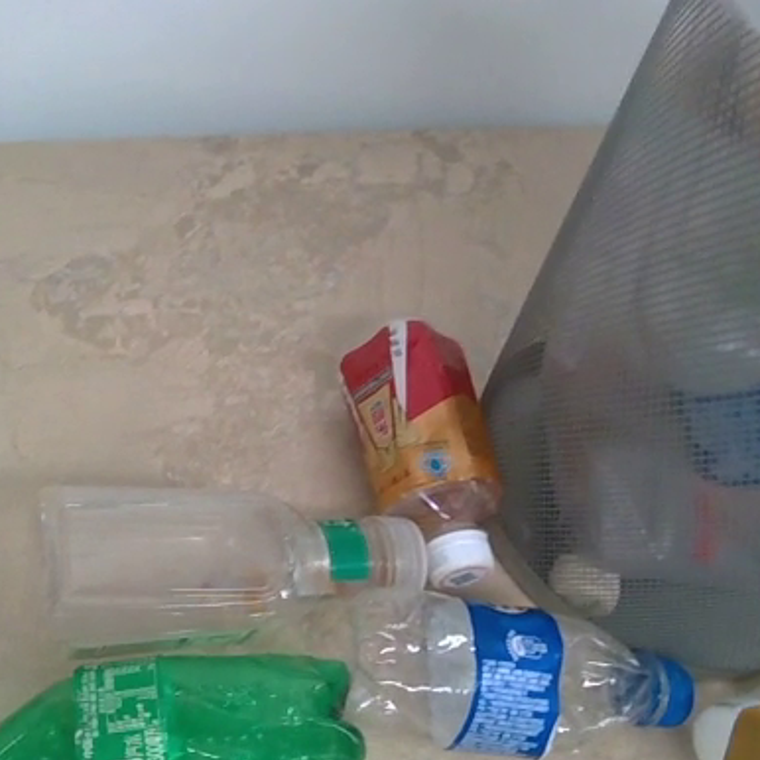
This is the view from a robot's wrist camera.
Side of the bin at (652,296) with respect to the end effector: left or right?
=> Right, judging by the image.
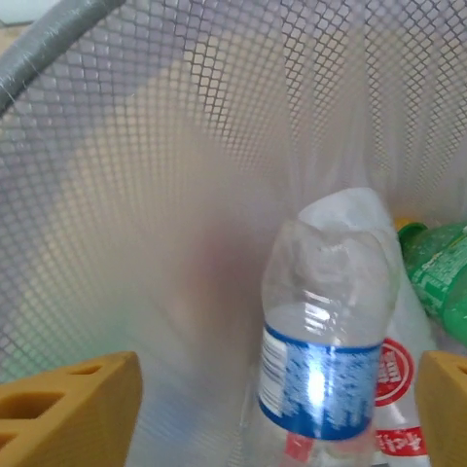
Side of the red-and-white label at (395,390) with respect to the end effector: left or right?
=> Right, judging by the image.
